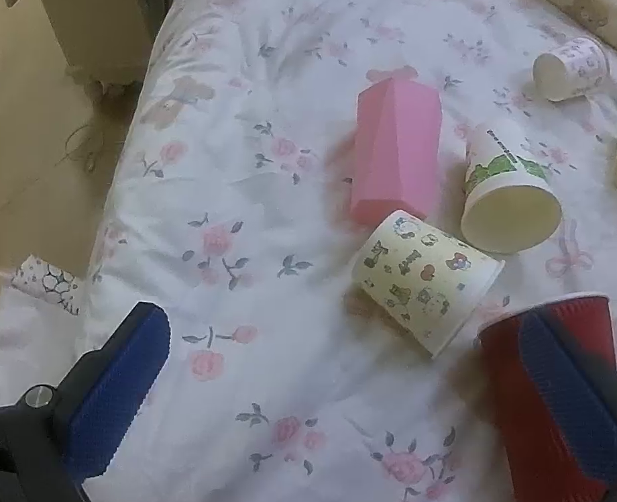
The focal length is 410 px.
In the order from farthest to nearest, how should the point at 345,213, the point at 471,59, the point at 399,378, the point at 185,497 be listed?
the point at 471,59 → the point at 345,213 → the point at 399,378 → the point at 185,497

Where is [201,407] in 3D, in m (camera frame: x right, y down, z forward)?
(-0.060, 0.088, 0.215)

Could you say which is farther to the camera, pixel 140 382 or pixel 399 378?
pixel 399 378

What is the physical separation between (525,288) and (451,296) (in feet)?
0.36

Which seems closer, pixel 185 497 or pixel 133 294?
pixel 185 497

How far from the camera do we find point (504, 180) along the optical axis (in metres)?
0.23

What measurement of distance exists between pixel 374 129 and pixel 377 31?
189 millimetres

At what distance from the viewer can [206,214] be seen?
27.6cm

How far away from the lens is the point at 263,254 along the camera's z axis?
27.4 centimetres

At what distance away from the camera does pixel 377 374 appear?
23.9cm

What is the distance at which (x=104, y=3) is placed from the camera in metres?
0.63

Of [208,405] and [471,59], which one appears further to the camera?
[471,59]

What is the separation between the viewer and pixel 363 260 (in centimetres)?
23.2

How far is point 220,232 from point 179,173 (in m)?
0.05

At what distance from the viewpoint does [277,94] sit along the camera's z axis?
331 mm

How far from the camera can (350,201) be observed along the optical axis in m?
0.28

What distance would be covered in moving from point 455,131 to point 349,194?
0.394 ft

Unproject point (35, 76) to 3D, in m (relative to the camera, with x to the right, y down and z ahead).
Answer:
(-0.903, -0.518, 1.036)

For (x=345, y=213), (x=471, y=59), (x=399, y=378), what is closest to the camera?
(x=399, y=378)

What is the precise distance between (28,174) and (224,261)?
92.6 centimetres

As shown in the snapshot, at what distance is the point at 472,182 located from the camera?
0.26 meters

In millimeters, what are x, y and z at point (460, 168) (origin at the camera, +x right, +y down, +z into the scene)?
(122, -65, 311)

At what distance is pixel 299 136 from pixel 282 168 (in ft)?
0.11
